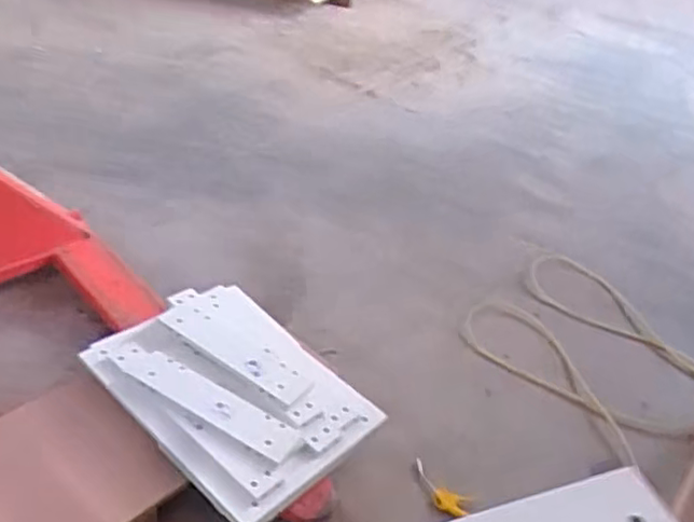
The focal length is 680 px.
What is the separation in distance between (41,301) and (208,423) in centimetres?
70.6

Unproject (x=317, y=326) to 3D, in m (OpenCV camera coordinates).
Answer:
(-0.097, 0.214, 2.231)

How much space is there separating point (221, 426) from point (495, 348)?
0.930 meters

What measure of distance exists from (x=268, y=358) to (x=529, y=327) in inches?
35.18

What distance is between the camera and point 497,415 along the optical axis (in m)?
2.042

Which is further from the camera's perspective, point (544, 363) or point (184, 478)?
point (544, 363)

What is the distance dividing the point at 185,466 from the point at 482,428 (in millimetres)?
935

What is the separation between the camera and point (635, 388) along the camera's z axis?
215.1 cm

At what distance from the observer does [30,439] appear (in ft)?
5.116

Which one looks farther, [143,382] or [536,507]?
[143,382]

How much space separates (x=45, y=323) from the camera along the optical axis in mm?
1904

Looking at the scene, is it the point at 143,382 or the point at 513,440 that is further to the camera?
the point at 513,440

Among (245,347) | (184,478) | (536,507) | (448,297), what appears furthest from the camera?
(448,297)

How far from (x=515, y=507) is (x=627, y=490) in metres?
0.111

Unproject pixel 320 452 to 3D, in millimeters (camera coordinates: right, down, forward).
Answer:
(-61, 440, 1567)

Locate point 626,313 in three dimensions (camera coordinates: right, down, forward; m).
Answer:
(0.874, 0.163, 2.127)

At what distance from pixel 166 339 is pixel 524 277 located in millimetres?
1149

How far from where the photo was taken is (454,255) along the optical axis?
2.309 metres

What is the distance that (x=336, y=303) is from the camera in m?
2.265

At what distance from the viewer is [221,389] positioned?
1.630 m

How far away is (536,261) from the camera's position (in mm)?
2227

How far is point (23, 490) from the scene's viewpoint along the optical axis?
147.1 centimetres

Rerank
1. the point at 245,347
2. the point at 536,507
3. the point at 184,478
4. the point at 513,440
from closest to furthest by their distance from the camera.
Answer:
the point at 536,507 < the point at 184,478 < the point at 245,347 < the point at 513,440
